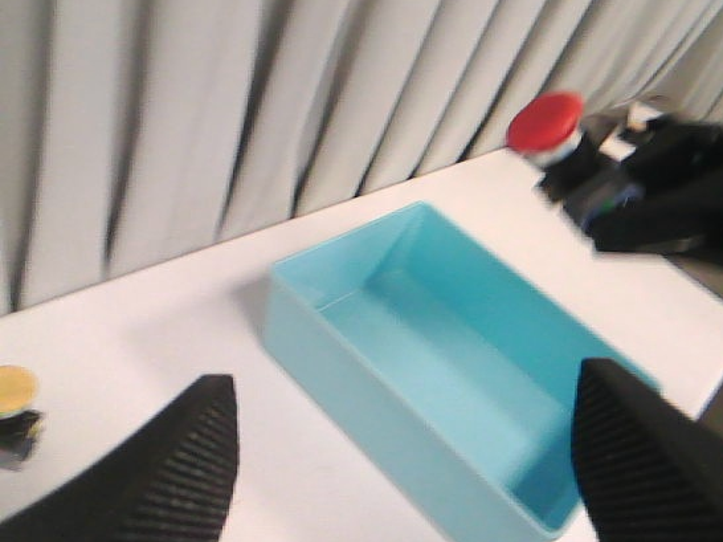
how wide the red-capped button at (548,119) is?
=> 3.5 centimeters
